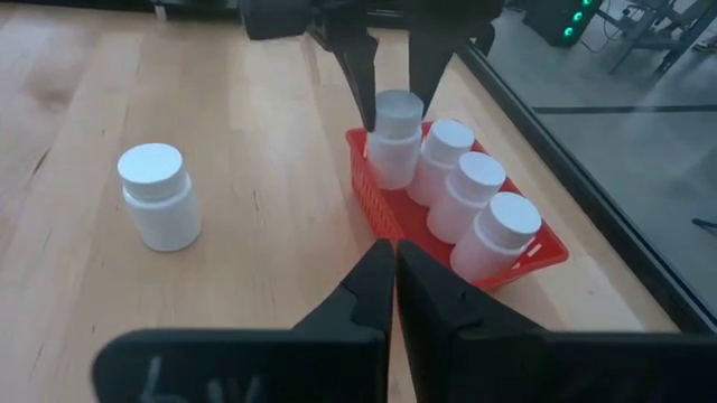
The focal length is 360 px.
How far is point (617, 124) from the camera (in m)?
2.326
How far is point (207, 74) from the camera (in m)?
0.412
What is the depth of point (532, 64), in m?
2.743
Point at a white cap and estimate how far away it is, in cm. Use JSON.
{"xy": [150, 166], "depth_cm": 21.6}
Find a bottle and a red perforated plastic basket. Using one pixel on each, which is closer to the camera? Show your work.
Bottle: at (158, 190), depth ≈ 21.4 cm
Red perforated plastic basket: at (543, 252), depth ≈ 25.1 cm
Depths: 21.4 < 25.1
Closer to the camera: bottle
